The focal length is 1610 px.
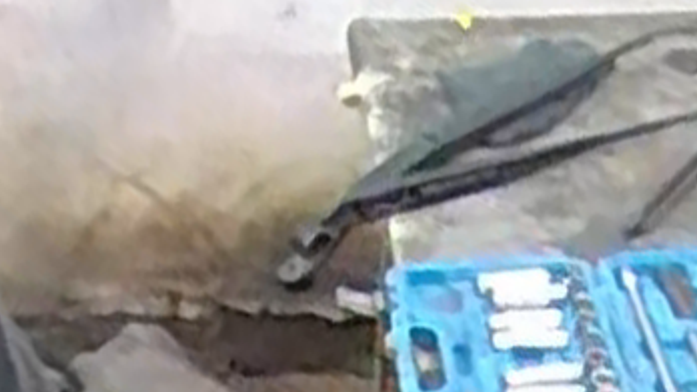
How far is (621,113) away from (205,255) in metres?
0.884

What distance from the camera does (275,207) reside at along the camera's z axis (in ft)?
7.953

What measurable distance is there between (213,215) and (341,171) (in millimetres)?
236

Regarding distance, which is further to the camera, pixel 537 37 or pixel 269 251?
pixel 269 251

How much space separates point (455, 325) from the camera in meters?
1.419

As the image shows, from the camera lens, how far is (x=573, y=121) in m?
1.754

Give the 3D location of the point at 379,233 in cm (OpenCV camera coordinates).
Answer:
(3.0, 3.6, 155.7)

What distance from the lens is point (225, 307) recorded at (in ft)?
8.329

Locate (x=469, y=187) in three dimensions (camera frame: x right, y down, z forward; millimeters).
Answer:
(127, -9, 1687)

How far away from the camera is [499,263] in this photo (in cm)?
152.1

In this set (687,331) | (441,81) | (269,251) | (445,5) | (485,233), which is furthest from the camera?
(269,251)

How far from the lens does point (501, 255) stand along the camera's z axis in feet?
5.087

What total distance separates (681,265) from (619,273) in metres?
0.069

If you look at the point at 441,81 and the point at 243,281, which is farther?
the point at 243,281

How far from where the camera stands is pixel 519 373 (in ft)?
4.454

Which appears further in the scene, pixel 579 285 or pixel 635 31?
pixel 635 31

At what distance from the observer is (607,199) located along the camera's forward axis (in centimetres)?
165.5

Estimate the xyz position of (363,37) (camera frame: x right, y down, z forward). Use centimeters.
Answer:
(1.8, -19.2, 193.6)

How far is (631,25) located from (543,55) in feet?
0.500

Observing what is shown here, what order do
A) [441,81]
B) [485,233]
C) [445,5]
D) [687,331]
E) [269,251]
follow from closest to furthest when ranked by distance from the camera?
1. [687,331]
2. [485,233]
3. [441,81]
4. [445,5]
5. [269,251]

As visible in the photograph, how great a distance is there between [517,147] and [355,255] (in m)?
0.257

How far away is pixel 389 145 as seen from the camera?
177.7 cm

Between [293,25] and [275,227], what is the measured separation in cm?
35.0
